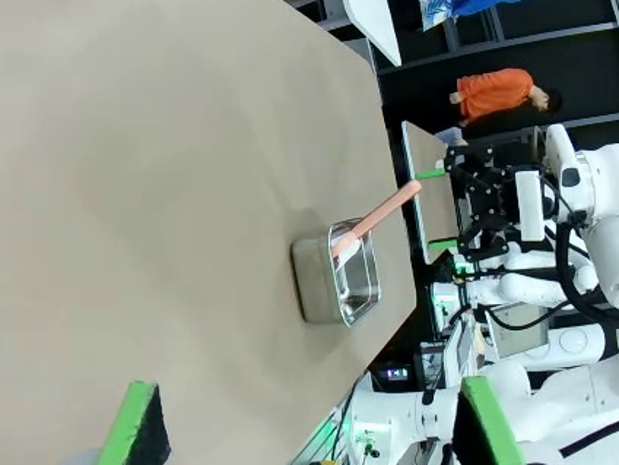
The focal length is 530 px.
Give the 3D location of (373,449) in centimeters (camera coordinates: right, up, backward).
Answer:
(13.8, -46.8, -107.7)

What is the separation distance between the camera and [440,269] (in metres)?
2.33

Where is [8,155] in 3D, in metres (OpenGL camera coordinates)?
(-0.185, 0.048, -0.287)

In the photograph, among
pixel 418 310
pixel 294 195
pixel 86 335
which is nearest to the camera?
pixel 86 335

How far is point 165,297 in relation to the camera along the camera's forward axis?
41.0cm

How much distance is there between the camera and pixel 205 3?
1.776 feet

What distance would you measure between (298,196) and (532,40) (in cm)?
339.3

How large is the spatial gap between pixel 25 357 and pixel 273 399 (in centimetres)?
31.4

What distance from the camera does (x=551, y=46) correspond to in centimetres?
333.3

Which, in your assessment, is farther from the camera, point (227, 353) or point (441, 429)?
point (441, 429)

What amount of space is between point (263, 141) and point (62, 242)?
1.111ft

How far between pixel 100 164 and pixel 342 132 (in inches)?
23.82

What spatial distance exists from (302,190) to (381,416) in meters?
0.61

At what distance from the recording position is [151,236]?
0.41 m

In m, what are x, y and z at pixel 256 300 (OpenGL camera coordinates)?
(-0.055, -0.070, -0.545)

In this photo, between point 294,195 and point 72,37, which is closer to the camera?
point 72,37

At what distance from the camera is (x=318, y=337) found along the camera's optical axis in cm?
67.6

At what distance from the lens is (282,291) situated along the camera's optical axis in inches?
23.81

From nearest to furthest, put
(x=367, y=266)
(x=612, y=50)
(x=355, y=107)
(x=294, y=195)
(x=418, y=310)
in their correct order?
(x=294, y=195)
(x=367, y=266)
(x=355, y=107)
(x=418, y=310)
(x=612, y=50)

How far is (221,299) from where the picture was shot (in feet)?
1.59

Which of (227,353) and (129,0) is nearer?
(129,0)

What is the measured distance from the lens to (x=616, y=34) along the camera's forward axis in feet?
10.27

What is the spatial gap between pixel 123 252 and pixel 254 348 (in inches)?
7.84
